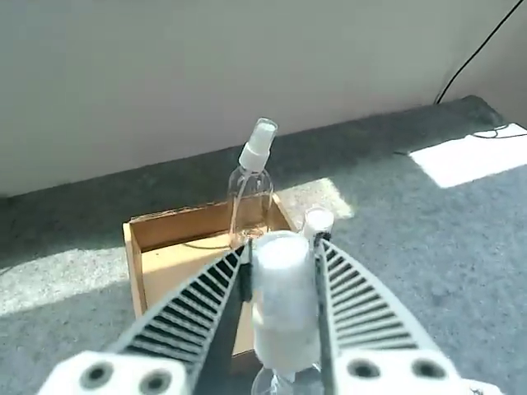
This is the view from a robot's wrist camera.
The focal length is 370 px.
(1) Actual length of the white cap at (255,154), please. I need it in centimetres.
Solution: 4.4 centimeters
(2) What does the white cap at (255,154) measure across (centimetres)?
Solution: 1.8 centimeters
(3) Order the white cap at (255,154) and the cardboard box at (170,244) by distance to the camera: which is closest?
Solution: the white cap
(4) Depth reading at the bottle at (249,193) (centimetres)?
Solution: 33.4 centimeters
